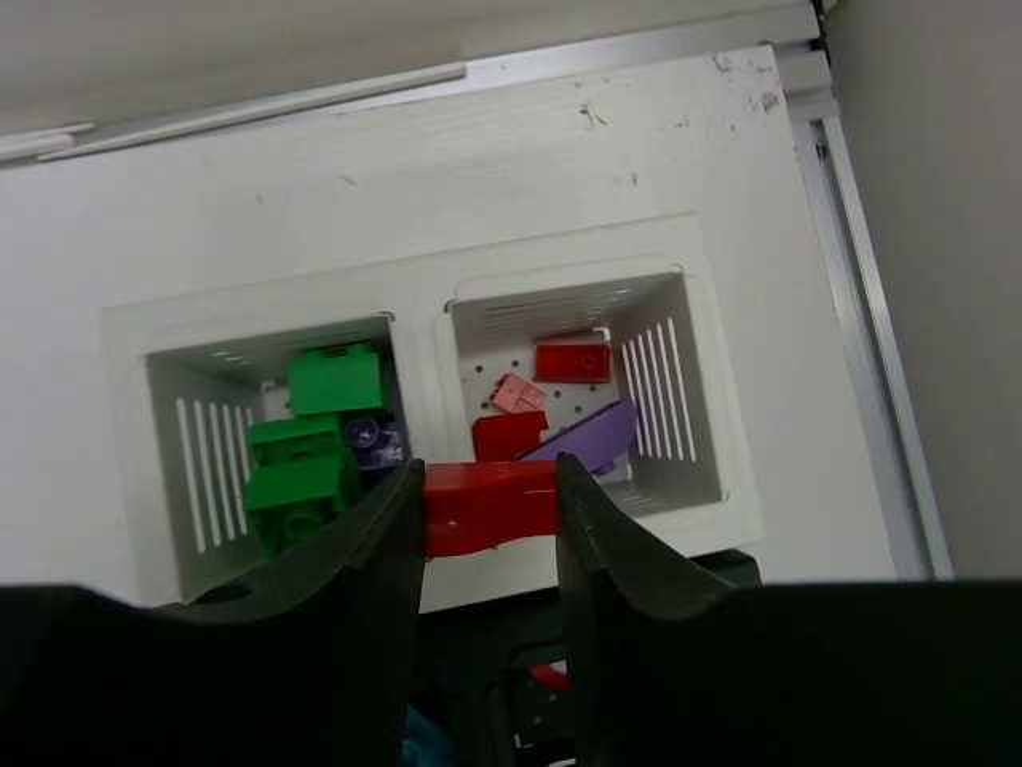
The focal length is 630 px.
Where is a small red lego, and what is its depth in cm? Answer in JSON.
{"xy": [516, 395], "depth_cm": 28.6}
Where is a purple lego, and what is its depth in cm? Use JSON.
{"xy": [601, 438], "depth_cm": 26.8}
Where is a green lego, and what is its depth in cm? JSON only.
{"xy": [328, 384], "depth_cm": 21.8}
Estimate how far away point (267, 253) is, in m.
0.318
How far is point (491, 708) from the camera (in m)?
0.185
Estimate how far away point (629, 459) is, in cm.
29.4
